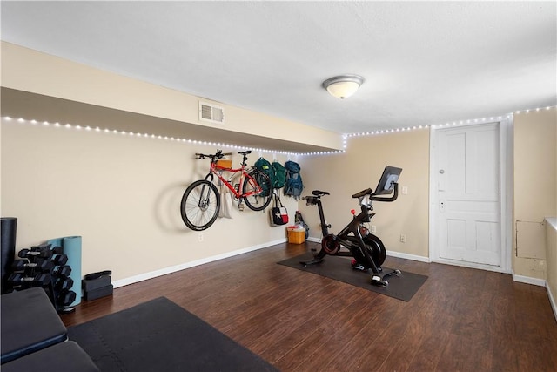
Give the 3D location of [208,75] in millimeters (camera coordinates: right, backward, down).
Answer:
(-669, -2465, -1055)

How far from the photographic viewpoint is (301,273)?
3.85 meters

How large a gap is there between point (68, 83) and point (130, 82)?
19.3 inches

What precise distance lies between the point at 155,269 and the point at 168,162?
1583 millimetres

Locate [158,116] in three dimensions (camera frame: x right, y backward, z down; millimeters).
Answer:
(-1251, -2699, -728)

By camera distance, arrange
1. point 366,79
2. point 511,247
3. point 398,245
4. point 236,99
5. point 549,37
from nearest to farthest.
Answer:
point 549,37
point 366,79
point 236,99
point 511,247
point 398,245

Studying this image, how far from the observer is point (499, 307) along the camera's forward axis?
2.79 meters

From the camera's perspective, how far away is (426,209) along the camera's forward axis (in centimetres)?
445

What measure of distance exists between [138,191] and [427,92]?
387cm

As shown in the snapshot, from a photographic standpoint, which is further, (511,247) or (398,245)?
(398,245)

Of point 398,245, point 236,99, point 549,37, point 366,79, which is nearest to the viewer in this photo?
point 549,37

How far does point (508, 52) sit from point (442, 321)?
2413mm

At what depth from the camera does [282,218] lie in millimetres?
5406

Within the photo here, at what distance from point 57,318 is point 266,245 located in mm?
4141

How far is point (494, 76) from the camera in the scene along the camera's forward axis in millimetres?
2465

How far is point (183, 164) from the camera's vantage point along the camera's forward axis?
161 inches

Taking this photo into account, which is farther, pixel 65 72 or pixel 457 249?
pixel 457 249

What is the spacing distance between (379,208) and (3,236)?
5231 mm

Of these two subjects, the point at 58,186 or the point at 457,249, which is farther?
the point at 457,249

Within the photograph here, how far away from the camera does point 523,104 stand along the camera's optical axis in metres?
3.25

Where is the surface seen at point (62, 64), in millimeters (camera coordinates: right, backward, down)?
(-1771, -2115, -998)

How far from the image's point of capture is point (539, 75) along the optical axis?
2.43 metres

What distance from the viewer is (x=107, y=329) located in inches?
92.9
